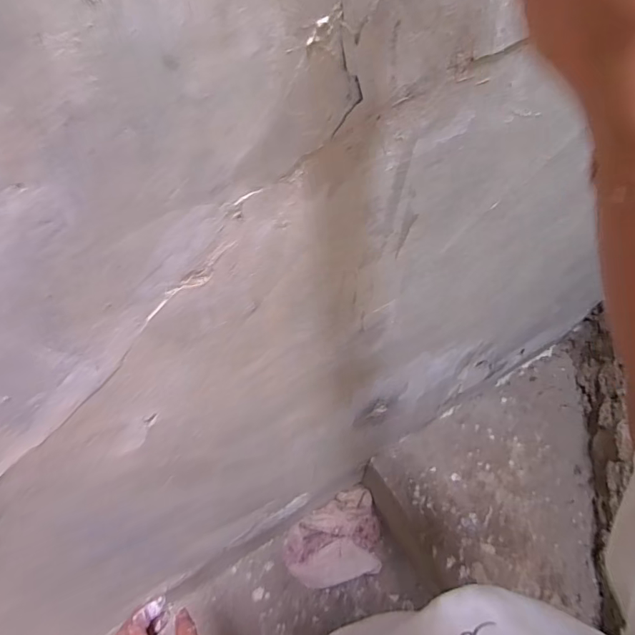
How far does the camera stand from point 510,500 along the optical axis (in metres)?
1.060

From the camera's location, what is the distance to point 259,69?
280 millimetres

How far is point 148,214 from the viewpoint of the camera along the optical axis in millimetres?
316

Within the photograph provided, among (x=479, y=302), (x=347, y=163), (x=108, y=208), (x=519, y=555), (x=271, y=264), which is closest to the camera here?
(x=108, y=208)

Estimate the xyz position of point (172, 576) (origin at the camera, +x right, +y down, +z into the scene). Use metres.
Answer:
(-0.282, 0.505, 0.893)

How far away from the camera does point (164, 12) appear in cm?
23.2

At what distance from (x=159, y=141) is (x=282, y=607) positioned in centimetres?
113.9

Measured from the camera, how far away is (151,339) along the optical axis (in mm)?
411

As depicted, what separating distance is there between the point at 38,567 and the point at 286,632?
696 millimetres

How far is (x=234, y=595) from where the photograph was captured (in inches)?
42.94

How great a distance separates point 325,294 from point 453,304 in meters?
0.304

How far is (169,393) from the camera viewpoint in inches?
18.87

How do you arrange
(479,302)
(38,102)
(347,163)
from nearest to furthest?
(38,102), (347,163), (479,302)

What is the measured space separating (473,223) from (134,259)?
0.414 meters

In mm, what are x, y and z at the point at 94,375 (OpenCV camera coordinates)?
(-197, 51, 404)

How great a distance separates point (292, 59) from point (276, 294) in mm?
220

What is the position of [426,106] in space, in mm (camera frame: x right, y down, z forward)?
(91, -176, 383)

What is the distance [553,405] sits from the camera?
1220 millimetres

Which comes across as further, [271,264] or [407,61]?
[271,264]

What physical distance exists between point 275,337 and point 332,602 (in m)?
0.897

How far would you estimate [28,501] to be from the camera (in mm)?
480

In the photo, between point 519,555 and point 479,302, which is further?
point 519,555

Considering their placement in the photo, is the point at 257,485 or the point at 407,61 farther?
the point at 257,485
